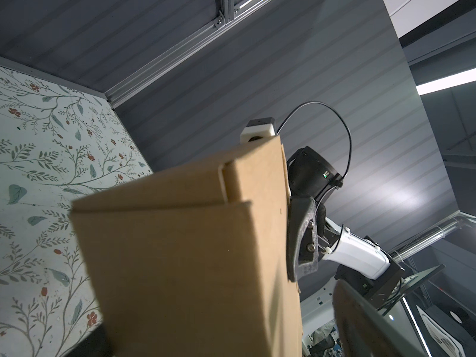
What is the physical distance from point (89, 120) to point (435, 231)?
3.942 feet

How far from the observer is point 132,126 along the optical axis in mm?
707

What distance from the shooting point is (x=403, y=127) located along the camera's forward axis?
704 millimetres

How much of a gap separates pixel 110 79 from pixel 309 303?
0.80 m

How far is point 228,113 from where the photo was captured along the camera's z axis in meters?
0.70

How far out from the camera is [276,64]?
0.67 metres

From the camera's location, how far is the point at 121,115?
0.70m

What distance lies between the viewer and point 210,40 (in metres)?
0.66

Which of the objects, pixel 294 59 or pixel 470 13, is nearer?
pixel 294 59

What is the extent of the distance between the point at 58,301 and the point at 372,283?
52.8cm

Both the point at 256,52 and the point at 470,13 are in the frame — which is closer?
the point at 256,52

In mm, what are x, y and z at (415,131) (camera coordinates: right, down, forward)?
(637, -160, 705)

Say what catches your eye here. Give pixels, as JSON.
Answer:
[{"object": "box", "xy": [192, 253]}]

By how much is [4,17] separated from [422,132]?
1.10 meters

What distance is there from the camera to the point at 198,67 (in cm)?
67.6

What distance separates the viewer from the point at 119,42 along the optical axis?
0.50 metres

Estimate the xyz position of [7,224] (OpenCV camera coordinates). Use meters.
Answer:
(-0.269, 0.050, 0.240)
